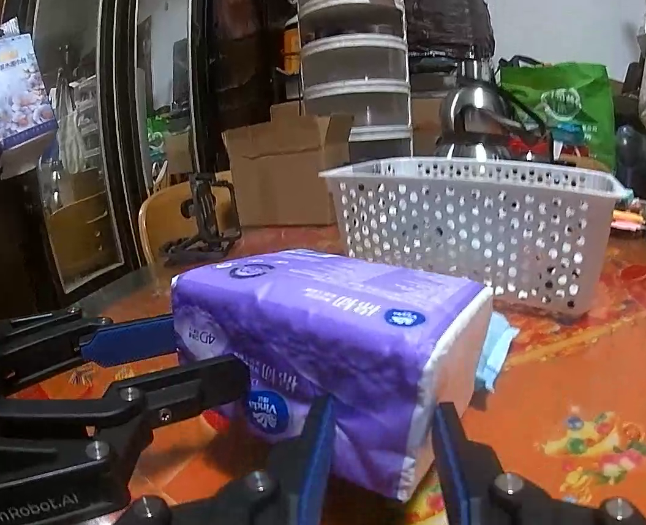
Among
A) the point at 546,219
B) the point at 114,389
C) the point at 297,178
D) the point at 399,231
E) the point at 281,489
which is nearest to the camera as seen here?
the point at 281,489

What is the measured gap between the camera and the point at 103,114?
2.705ft

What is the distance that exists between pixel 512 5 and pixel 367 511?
168.1 centimetres

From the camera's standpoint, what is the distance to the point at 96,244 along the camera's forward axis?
3.692ft

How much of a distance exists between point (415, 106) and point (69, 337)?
44.94 inches

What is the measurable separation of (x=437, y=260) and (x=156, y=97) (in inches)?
100.44

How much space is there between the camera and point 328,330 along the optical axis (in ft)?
0.378

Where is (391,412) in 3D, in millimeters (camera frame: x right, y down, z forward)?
(20, 44, 104)

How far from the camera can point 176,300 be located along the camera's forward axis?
0.158m

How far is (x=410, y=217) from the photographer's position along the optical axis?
13.42 inches

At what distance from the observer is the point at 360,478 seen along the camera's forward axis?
0.369ft

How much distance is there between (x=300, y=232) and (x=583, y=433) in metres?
0.550

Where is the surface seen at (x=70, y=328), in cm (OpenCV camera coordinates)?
(-11.6, 2.5, 14.1)

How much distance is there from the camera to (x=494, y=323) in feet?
0.849

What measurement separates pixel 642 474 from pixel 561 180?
0.379 m

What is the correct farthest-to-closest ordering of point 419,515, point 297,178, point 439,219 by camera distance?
point 297,178
point 439,219
point 419,515

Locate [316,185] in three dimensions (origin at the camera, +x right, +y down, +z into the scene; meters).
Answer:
(-0.014, -0.136, 0.656)

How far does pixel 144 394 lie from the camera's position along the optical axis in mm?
104

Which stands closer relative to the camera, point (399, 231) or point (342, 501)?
point (342, 501)

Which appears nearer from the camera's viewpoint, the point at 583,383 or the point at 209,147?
the point at 583,383

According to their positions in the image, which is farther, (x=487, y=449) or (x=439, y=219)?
(x=439, y=219)

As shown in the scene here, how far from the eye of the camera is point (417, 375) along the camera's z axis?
98mm

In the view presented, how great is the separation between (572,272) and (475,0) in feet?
3.779
